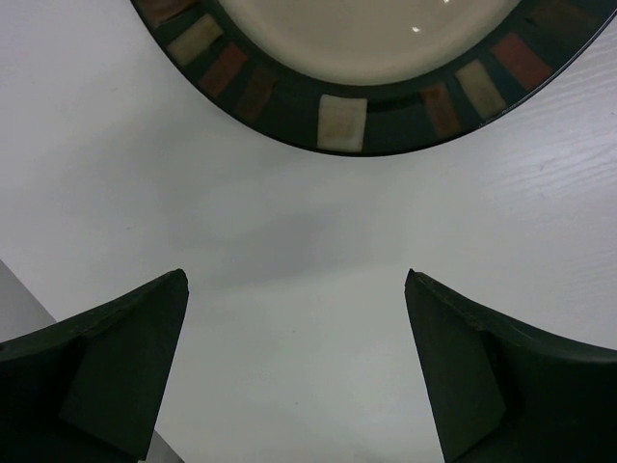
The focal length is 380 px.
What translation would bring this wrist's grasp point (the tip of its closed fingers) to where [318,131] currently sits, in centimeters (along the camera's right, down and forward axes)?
(1.0, -6.9, 4.2)

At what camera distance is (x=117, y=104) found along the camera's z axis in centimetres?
22.0

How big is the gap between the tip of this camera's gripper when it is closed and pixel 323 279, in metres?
0.114

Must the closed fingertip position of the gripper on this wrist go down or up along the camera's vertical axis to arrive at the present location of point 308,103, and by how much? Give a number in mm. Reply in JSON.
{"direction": "up", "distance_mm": 83}

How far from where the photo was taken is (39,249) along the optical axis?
0.937 feet

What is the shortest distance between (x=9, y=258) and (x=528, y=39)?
37.3cm

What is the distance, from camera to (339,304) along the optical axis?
27.1 cm

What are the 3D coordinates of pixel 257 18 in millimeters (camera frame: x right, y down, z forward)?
(-26, -102, 179)

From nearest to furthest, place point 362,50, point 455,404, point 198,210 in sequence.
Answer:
point 455,404
point 362,50
point 198,210

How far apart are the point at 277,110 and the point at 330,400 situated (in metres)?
0.250

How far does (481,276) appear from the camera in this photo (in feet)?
0.794

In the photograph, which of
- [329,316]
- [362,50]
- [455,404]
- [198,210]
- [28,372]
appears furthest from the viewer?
[329,316]

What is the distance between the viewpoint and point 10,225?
277 mm

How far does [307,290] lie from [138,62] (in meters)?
0.175

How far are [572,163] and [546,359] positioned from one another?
0.180 m

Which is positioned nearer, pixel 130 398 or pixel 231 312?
pixel 130 398

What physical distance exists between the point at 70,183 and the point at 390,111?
214 mm

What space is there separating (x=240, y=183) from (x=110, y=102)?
0.088 meters

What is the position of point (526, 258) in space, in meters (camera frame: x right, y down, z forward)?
(0.132, 0.017, 0.231)

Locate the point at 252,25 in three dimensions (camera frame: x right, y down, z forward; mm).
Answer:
(-29, -99, 181)

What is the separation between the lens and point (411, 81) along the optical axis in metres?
0.180

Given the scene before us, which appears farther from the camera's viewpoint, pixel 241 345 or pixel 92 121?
pixel 241 345

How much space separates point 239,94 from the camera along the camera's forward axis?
0.617 ft

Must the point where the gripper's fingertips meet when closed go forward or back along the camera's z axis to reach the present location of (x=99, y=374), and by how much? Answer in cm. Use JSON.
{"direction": "back", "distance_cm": 6.1}

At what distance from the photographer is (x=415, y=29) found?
173 mm

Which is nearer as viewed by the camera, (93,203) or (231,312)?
(93,203)

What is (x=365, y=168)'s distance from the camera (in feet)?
0.713
